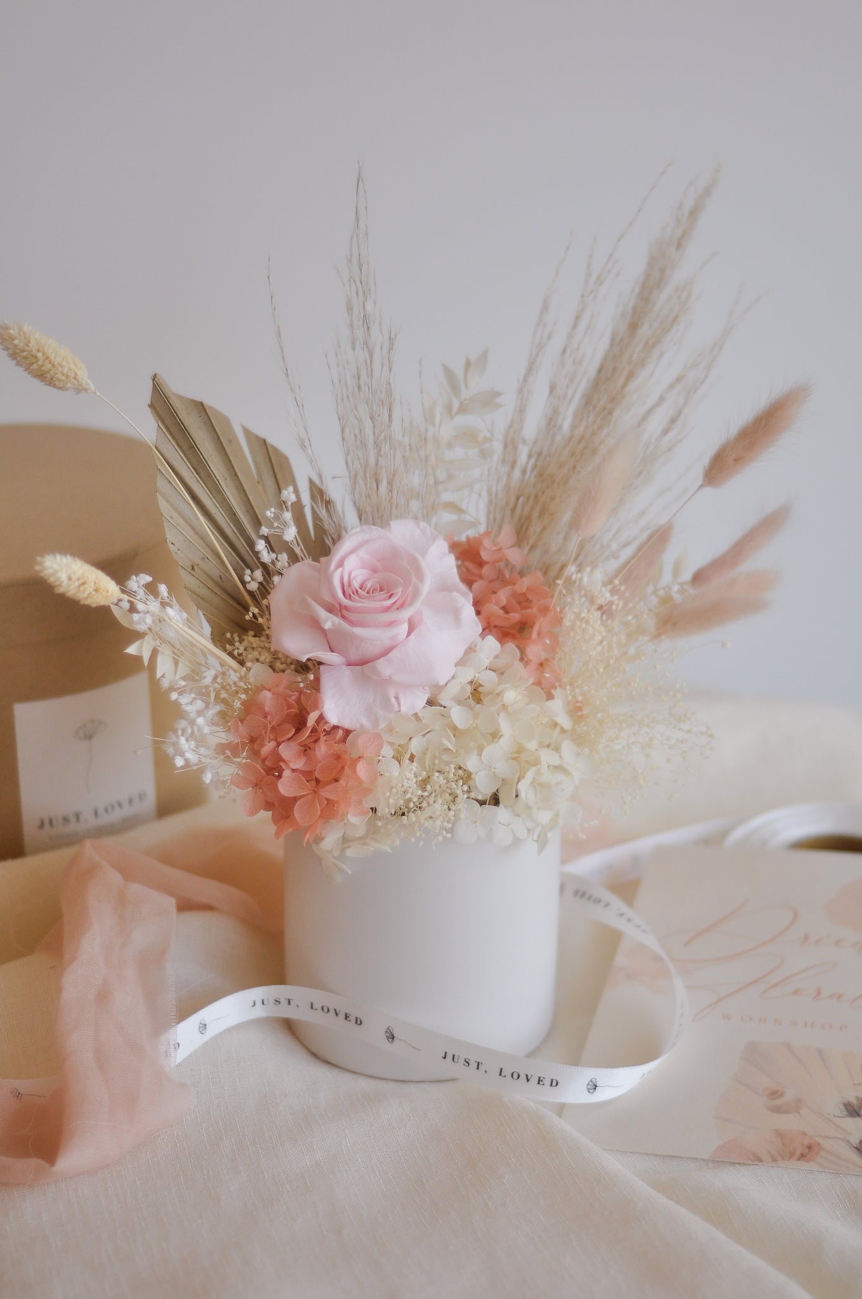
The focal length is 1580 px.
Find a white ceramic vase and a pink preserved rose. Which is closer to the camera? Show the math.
White ceramic vase: pixel (427, 943), depth ≈ 57.8 cm
Pink preserved rose: pixel (376, 620), depth ≈ 52.5 cm
Comparison: 52.5 < 57.8
Closer to the camera: pink preserved rose
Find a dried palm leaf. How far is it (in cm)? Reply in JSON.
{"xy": [218, 504], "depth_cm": 59.2}
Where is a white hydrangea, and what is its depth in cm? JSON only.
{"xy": [473, 762], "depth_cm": 54.8}
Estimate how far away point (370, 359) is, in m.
0.57
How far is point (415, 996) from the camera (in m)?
0.58
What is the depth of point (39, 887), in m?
0.67
